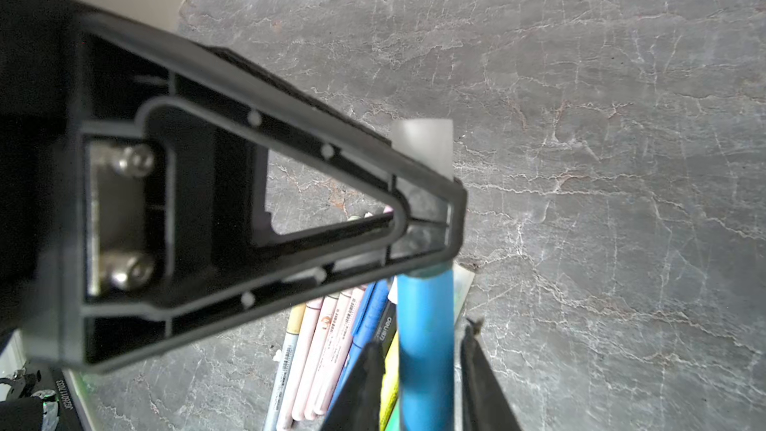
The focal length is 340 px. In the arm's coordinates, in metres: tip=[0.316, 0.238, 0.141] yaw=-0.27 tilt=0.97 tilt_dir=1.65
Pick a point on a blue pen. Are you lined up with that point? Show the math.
Blue pen: pixel (377, 311)
Where the gripper would land, going straight down: (413, 361)
Offset right in the picture ≈ -0.085 m
Offset up in the picture ≈ 0.018 m
Picture right, in the arm's axes = (cos(yaw), sin(yaw)) = (cos(-0.27), sin(-0.27)) = (0.964, -0.267)
Picture up, in the arm's axes = (-sin(yaw), cos(yaw)) = (0.267, 0.964)
Move = offset right · picture right + offset up · picture up = -0.085 · (0.964, -0.267) + 0.018 · (0.267, 0.964) = (-0.077, 0.040) m
Goal = tip + move = (0.316, 0.238) + (-0.077, 0.040) = (0.239, 0.278) m
Length of the move = √((-0.077)² + 0.040²) = 0.087 m
Lined up (within 0.02 m)? 0.087 ≥ 0.02, so no
